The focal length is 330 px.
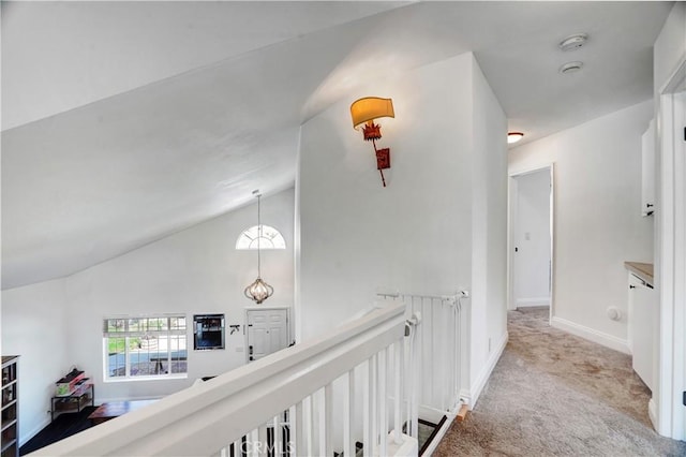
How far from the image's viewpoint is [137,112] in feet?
5.59

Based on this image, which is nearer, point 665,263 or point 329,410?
point 329,410

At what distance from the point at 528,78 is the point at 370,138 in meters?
1.44

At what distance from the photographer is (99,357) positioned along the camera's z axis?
7.46m

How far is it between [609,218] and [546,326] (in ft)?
5.07

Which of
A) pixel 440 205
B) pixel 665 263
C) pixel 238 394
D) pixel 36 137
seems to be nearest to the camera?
pixel 238 394

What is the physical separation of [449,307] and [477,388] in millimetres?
634

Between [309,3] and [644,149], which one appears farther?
[644,149]

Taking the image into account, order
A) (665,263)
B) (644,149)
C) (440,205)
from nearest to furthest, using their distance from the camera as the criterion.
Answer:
(665,263) < (440,205) < (644,149)

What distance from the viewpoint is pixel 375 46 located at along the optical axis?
7.20 feet

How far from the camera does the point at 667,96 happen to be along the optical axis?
188 cm

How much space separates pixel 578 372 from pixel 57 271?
7744 millimetres

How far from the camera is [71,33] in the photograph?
1.19 meters

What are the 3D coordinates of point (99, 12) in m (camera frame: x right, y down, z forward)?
(-0.86, -0.76, 1.16)

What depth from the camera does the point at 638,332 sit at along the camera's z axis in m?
2.57

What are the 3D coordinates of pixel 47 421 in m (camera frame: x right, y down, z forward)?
(-5.90, 3.84, 6.62)

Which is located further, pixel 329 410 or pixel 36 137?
pixel 36 137

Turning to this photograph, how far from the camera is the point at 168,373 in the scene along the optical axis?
7.84 m

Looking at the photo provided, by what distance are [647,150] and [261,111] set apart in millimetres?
3452

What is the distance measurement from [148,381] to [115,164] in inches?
291

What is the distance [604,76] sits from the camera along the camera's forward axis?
8.89 feet

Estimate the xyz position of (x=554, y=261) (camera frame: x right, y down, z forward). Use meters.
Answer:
(2.63, 0.41, 4.11)

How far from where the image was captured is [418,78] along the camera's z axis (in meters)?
2.63
